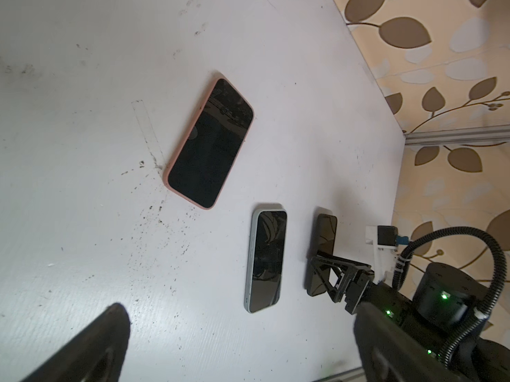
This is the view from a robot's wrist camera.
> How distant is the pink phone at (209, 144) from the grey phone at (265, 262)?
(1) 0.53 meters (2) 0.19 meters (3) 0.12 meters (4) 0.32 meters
2
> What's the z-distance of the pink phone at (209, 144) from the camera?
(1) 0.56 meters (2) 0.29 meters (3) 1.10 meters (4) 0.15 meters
2
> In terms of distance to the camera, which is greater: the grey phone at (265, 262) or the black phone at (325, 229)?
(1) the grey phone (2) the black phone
2
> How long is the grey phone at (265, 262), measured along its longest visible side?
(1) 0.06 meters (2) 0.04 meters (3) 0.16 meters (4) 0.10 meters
3
